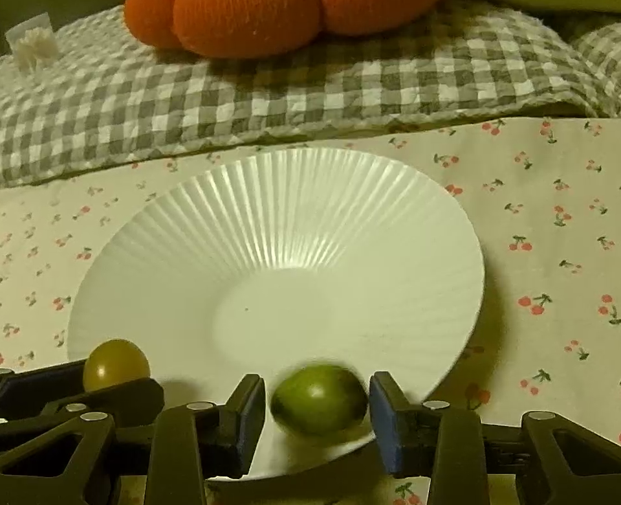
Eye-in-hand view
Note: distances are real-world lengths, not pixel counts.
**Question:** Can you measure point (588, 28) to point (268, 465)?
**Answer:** about 54.3cm

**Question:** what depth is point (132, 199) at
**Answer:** about 37.8cm

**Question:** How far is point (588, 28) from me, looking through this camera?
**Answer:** about 43.7cm

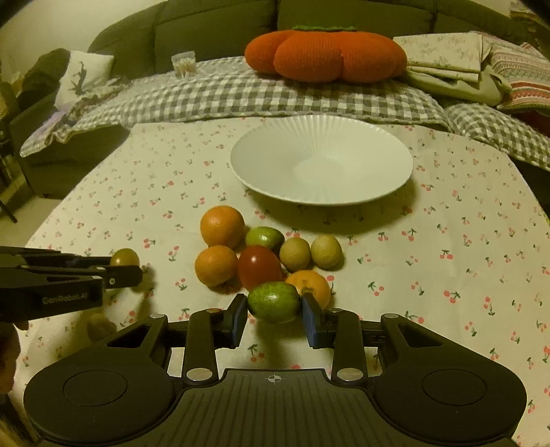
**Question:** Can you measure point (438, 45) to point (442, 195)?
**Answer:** about 54.6cm

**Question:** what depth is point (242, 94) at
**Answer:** about 44.6cm

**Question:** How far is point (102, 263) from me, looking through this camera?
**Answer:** about 19.3cm

